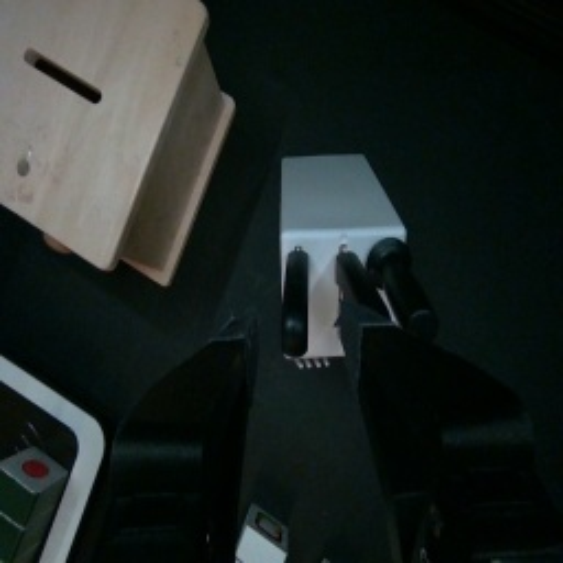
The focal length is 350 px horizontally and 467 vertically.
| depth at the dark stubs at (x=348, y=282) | 0.173 m. |
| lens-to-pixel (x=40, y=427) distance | 0.295 m. |
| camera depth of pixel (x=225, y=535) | 0.098 m. |
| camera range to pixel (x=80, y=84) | 0.240 m. |
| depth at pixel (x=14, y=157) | 0.230 m. |
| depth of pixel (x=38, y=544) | 0.281 m. |
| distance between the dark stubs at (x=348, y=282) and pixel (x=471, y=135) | 0.239 m. |
